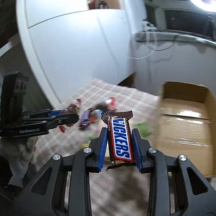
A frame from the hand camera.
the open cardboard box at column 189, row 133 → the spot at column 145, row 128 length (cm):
12
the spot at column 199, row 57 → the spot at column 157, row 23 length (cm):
88
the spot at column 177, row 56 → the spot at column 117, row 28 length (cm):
40
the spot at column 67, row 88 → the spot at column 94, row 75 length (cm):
16
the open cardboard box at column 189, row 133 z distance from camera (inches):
7
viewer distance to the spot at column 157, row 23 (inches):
32
